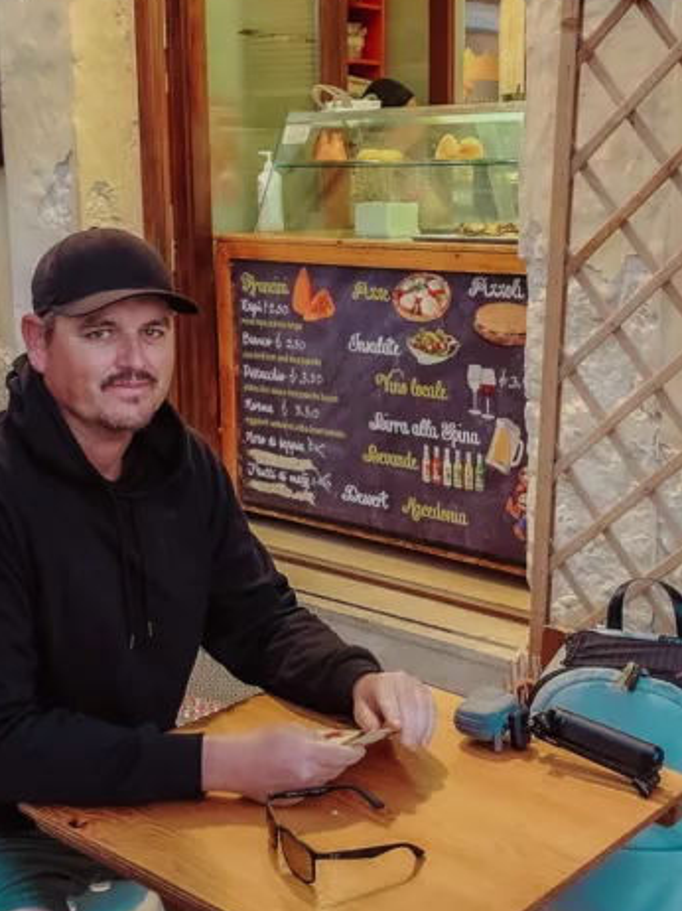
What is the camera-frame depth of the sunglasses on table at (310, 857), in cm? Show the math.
Edges: (281, 868), (417, 844)
Physical span parallel to the image plane ≈ 15.4 cm
Apparent span = √((417 - 281)² + (868 - 844)²) = 138 px
Focal length ≈ 1260 px
Depth = focal length · physical span / apparent span = 1260 · 15.4 / 138 = 140.6 cm
